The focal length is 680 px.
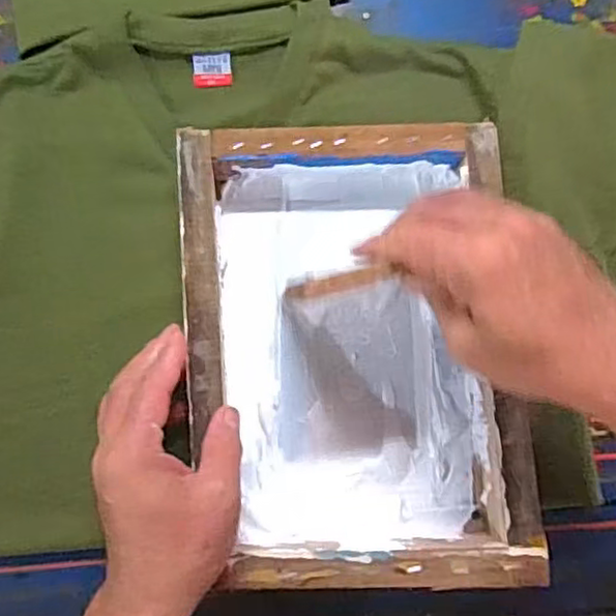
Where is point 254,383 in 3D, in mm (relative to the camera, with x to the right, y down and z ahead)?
(-41, 54, 493)

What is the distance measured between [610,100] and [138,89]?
0.35 m

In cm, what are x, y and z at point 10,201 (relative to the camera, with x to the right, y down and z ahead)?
(-22.4, -8.1, 49.2)

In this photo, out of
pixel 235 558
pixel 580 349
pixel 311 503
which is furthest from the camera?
pixel 311 503

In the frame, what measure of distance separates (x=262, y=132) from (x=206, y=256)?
96 mm

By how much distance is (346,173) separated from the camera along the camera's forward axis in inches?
20.04

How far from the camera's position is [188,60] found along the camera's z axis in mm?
520

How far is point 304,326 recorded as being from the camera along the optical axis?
498 mm

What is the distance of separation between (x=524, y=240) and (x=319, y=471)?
22.4 cm

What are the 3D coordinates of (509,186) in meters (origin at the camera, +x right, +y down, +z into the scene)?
(0.143, -0.089, 0.509)

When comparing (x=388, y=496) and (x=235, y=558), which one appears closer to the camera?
(x=235, y=558)

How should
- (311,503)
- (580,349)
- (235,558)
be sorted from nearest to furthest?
1. (580,349)
2. (235,558)
3. (311,503)

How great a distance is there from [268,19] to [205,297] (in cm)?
22.8

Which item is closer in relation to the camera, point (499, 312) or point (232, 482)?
point (499, 312)

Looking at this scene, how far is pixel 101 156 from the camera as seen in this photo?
1.644 ft

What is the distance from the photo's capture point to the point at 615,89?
1.692 feet

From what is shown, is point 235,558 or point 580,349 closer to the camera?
point 580,349

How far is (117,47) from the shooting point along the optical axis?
1.670 ft

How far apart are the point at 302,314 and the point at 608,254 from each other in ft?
0.72

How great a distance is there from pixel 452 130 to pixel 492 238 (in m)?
0.16

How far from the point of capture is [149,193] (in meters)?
0.51

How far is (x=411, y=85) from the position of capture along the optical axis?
1.741 feet

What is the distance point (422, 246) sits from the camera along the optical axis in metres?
0.37
